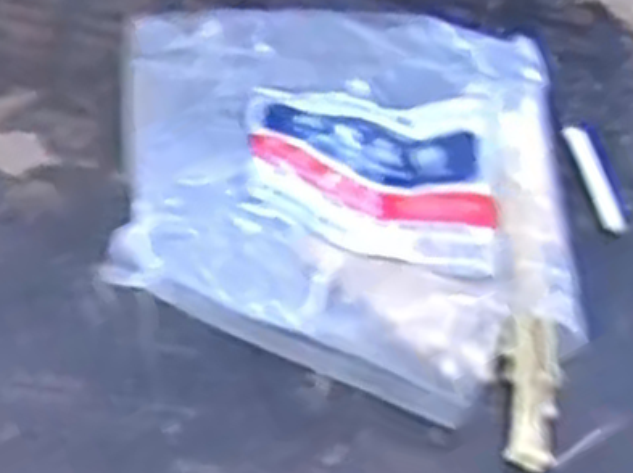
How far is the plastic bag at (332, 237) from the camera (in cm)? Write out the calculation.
Edges: (104, 265), (576, 265)
Actual size ≈ 21.1 cm
Size in pixels = 576 − 104 = 472 px
Focal length ≈ 1230 px
Depth = focal length × actual size ÷ size in pixels = 1230 × 21.1 ÷ 472 = 55.0 cm
